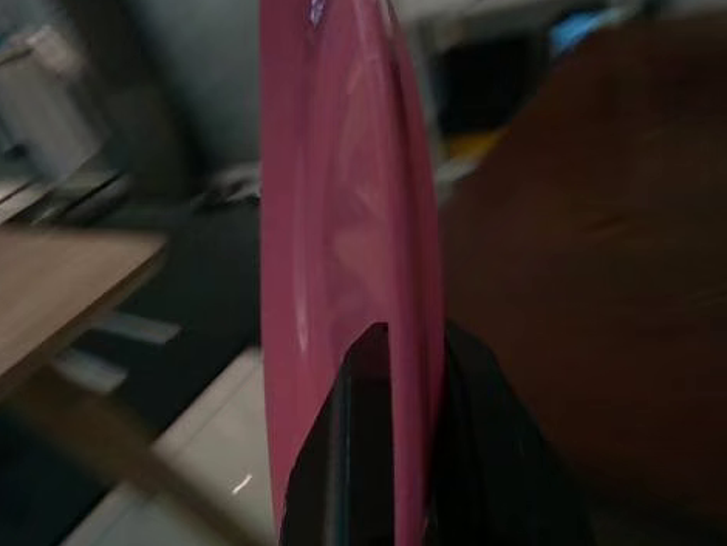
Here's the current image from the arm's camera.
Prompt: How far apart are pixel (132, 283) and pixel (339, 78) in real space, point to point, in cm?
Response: ~52.6cm

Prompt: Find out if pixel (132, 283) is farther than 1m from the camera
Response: no

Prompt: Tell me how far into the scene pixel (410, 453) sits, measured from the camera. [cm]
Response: ~6.6cm

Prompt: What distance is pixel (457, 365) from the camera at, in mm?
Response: ~82mm

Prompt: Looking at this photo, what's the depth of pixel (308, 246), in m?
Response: ~0.195m

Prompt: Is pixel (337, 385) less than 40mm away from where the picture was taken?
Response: no

